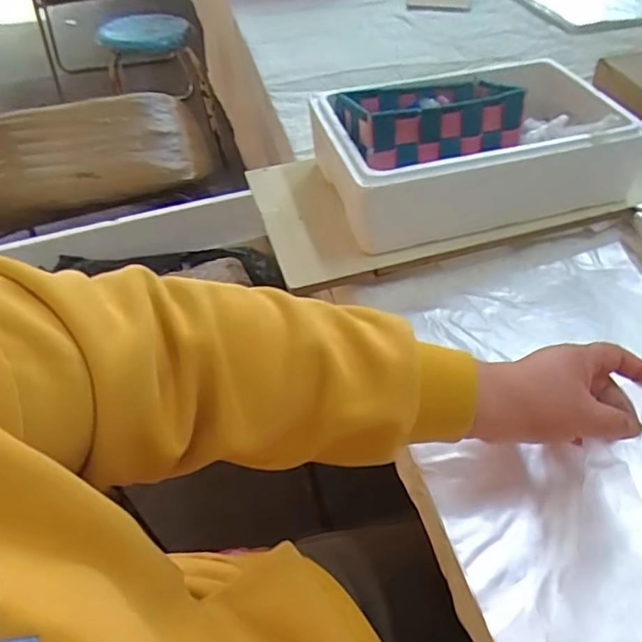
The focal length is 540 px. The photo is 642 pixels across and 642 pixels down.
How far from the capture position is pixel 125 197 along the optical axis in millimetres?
1121

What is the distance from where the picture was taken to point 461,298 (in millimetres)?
520

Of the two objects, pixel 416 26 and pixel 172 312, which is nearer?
pixel 172 312

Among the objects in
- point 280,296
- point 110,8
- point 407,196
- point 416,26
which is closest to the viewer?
point 280,296

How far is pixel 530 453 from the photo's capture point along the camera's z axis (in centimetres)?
40.8

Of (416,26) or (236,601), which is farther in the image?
(416,26)

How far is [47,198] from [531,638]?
3.756ft

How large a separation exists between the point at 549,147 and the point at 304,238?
10.45 inches

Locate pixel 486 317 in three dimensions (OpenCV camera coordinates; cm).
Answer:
(16.3, -0.2, 50.9)

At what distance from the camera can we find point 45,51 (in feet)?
7.568

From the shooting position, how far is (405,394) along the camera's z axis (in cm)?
32.5

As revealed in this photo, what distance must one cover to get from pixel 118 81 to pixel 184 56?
1.196ft

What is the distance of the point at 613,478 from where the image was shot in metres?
0.329

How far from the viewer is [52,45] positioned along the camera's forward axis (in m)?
2.252

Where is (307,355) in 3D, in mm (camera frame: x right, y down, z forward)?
(-6, 21, 321)

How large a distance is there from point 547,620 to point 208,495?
26.41 inches

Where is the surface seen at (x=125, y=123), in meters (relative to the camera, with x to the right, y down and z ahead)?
(-0.399, -0.408, 1.231)

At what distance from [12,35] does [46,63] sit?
0.759ft

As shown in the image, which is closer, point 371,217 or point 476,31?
point 371,217

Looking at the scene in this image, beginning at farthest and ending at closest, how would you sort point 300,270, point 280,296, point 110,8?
point 110,8, point 300,270, point 280,296

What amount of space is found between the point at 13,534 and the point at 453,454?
29.9 cm

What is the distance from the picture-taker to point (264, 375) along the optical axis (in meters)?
0.318

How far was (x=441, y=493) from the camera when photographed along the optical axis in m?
0.395
